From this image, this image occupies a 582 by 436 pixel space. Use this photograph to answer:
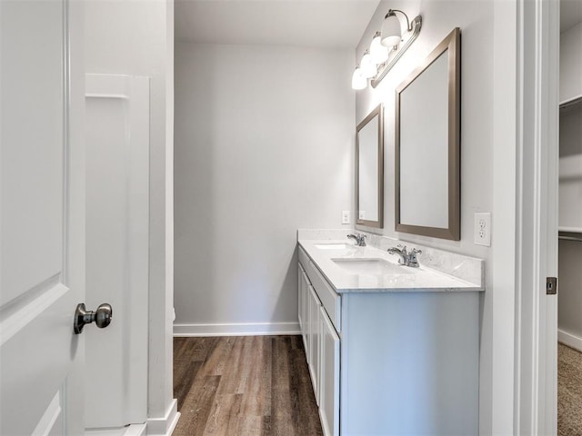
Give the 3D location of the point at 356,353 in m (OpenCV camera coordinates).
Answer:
(0.24, 0.49, 1.08)

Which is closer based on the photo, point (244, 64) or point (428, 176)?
point (428, 176)

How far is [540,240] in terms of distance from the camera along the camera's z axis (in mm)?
947

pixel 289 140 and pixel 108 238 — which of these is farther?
pixel 289 140

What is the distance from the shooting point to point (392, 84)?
6.19 ft

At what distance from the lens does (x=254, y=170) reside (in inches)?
106

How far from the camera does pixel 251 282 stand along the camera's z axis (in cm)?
270

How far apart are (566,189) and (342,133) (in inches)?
71.0

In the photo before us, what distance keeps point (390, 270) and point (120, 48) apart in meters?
1.75

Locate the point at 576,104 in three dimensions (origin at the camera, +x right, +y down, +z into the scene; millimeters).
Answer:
(2076, -824, 2172)

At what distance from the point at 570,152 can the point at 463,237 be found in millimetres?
1918

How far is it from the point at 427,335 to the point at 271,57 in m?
2.55

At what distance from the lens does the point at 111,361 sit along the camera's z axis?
1.41 m

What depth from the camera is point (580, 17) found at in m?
2.12

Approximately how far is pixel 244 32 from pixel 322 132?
41.1 inches

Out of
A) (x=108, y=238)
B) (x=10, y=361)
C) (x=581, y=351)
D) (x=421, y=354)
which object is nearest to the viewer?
(x=10, y=361)

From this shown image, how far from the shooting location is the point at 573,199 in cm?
226

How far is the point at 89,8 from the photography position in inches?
55.7

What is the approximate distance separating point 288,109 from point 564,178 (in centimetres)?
229

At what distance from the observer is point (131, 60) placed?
1.44 meters

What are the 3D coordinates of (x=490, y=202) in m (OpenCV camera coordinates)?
(0.72, -0.06, 1.07)

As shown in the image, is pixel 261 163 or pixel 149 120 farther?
pixel 261 163

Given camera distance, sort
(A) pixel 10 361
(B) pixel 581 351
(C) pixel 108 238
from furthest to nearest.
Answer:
(B) pixel 581 351 > (C) pixel 108 238 > (A) pixel 10 361
